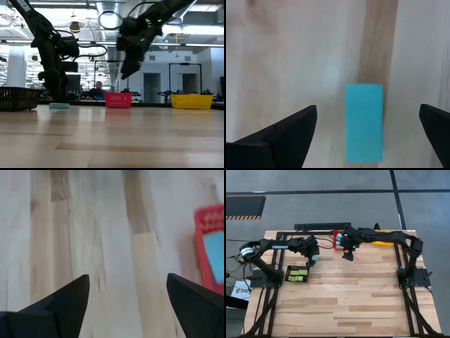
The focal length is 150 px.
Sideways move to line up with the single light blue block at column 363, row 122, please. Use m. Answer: Relative to the jaws, the side-to-side position of the single light blue block at column 363, row 122 is 0.003 m to the left.
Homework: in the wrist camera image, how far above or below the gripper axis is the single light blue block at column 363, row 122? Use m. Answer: Measured in the wrist cam image, the single light blue block at column 363, row 122's vertical distance from the end effector's aim line is 0.012 m down.
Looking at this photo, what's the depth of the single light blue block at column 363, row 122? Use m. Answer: From the lens, the single light blue block at column 363, row 122 is about 0.118 m away.
